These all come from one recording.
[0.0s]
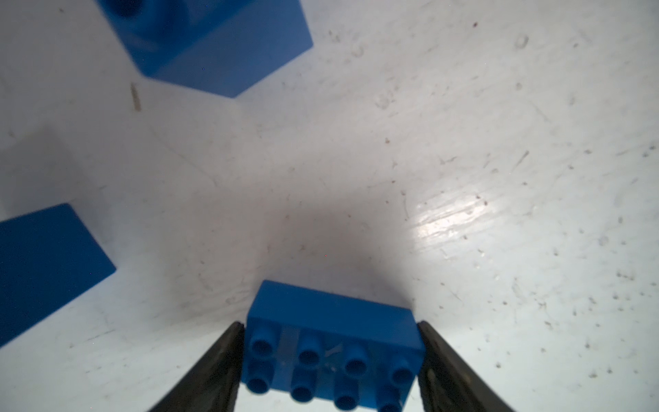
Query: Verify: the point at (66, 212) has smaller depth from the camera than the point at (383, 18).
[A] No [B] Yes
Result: A
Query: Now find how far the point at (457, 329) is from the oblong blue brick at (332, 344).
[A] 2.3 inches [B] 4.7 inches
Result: A
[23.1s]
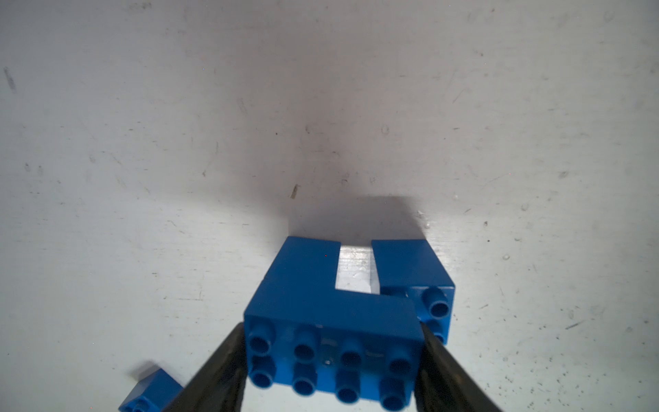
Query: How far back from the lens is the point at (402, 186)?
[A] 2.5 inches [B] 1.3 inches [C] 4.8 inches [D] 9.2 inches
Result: C
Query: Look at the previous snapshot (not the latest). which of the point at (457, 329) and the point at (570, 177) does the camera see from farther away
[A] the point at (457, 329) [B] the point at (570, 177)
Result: A
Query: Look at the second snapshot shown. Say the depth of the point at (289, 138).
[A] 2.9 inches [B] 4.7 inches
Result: B
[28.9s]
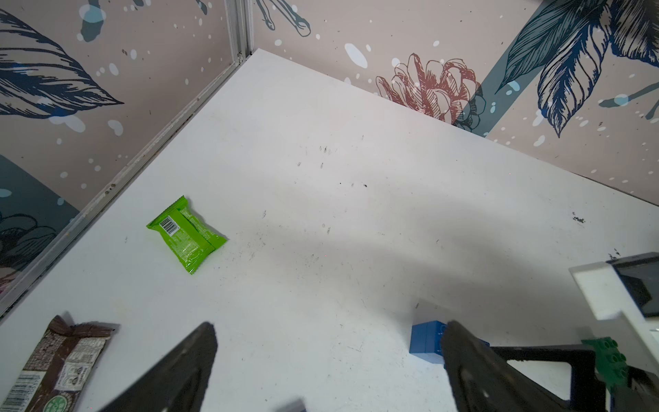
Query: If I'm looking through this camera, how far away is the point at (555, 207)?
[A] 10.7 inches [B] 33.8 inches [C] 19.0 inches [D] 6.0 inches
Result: C
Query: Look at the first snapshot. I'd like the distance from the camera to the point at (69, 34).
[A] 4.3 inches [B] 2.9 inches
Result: B
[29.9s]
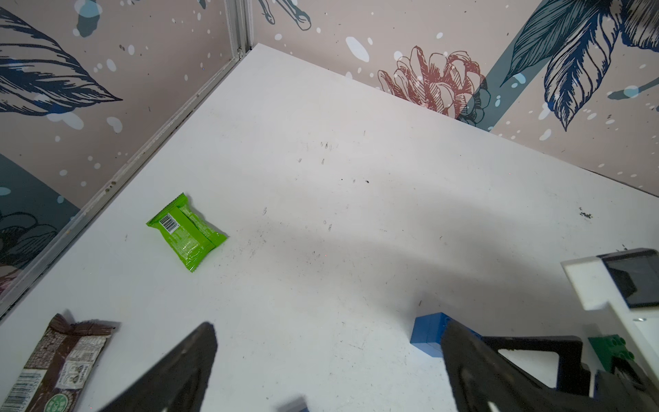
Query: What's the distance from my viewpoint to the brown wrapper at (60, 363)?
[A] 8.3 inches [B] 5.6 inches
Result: A
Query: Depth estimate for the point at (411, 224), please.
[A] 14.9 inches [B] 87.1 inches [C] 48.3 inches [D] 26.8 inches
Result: A
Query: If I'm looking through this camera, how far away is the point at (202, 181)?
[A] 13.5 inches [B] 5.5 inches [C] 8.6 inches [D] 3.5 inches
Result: A
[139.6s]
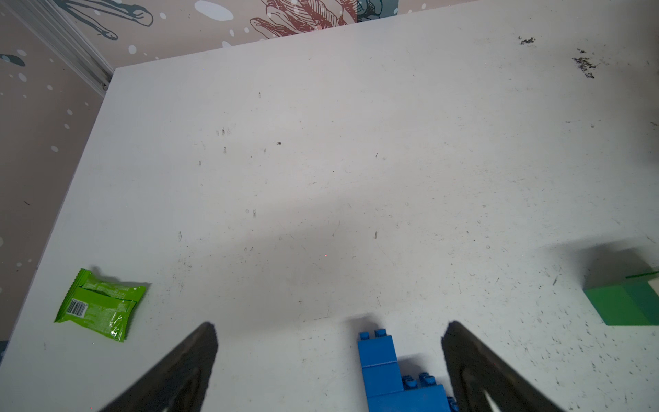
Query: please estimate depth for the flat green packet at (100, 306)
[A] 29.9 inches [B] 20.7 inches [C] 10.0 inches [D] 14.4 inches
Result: C
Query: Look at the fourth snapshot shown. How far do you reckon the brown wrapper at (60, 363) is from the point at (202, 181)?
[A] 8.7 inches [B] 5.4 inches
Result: A
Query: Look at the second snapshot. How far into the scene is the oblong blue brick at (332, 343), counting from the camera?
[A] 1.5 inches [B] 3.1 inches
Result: B
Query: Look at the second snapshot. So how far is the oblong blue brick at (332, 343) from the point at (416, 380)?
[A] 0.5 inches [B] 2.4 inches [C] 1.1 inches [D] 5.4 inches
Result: C
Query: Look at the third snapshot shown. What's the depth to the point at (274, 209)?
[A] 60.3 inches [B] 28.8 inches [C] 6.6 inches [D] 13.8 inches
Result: D
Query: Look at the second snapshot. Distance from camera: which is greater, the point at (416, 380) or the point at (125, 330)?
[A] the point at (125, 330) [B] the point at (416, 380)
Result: A
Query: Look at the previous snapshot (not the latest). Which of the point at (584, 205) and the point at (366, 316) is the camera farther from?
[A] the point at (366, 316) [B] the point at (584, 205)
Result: B
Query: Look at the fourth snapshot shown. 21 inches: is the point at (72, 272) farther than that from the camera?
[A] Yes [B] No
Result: B
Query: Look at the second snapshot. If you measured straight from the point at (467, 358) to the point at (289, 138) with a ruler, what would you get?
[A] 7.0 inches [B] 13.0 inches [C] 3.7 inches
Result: A
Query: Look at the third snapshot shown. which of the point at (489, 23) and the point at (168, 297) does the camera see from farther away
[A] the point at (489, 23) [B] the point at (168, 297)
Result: A
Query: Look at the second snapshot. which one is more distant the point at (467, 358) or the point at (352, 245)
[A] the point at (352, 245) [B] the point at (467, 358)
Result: B
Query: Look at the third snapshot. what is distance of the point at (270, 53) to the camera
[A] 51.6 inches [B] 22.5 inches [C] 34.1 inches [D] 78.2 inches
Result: B
